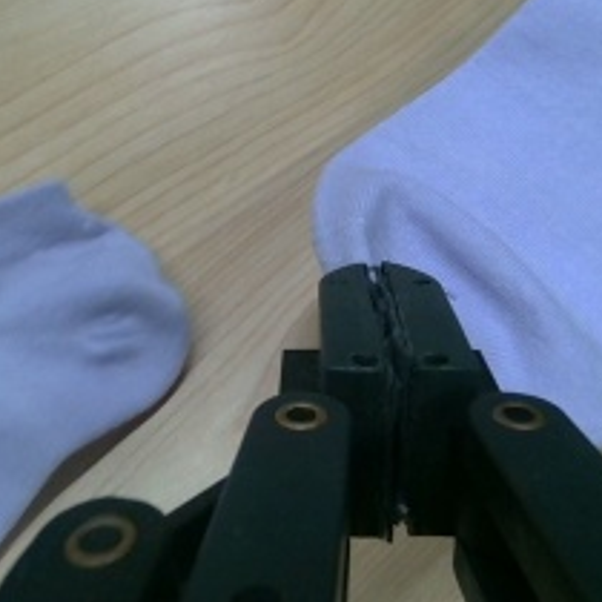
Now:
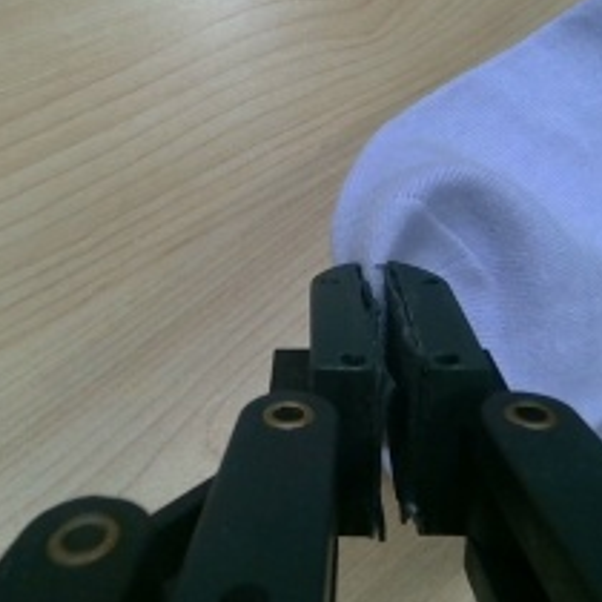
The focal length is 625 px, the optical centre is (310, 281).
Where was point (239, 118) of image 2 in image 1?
[138, 151]
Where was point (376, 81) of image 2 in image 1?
[294, 97]
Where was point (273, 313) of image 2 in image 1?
[174, 381]
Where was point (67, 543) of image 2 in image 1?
on the gripper
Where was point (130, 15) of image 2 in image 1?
[17, 37]
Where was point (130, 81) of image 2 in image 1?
[16, 115]
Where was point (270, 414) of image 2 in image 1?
on the gripper
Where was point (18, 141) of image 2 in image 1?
out of view
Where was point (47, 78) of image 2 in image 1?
out of view
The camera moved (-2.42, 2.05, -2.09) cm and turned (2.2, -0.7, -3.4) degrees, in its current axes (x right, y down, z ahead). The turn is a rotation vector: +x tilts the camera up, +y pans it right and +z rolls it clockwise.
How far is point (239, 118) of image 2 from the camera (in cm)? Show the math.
Match in image 1: (138, 151)
Lens distortion: small
With the camera's turn undone = (138, 151) rotated by (-2.2, 0.7, 3.4) degrees = (155, 167)
Shift in x = 155 - 239 = -84 px
Pixels from centre = 155 - 310 = -155 px
Depth = (focal length * move right - pixels from centre * move ahead) / shift = (625 * (-2.42) - (-155) * (-2.09)) / (-84) = (-1512.5 - 323.95) / (-84) = -1836.45 / (-84) = 21.9 cm
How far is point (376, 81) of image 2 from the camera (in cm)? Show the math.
Match in image 1: (294, 97)
Lens distortion: small
With the camera's turn undone = (294, 97) rotated by (-2.2, 0.7, 3.4) degrees = (312, 122)
Shift in x = 312 - 376 = -64 px
Pixels from centre = 312 - 310 = 2 px
Depth = (focal length * move right - pixels from centre * move ahead) / shift = (625 * (-2.42) - 2 * (-2.09)) / (-64) = (-1512.5 - (-4.18)) / (-64) = -1508.32 / (-64) = 23.6 cm
